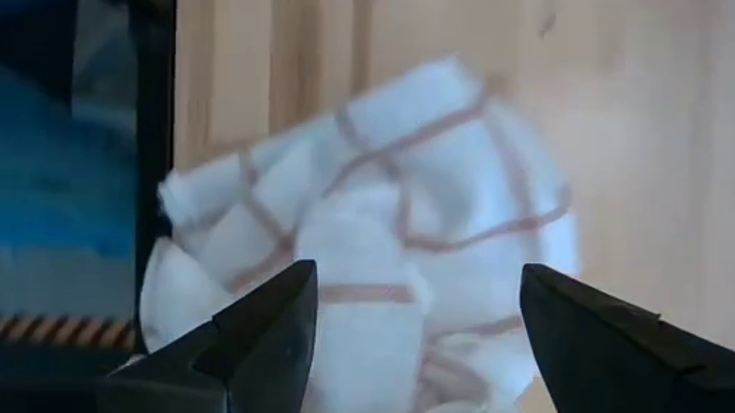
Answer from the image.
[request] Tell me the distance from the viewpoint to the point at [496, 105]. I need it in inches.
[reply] 8.3 in.
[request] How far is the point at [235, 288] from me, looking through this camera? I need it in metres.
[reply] 0.207 m.
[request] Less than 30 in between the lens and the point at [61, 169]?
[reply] Yes.
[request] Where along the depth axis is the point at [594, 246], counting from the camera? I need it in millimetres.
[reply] 233 mm.
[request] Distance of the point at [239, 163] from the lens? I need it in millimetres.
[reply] 244 mm.
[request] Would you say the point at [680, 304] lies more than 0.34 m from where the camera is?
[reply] No.
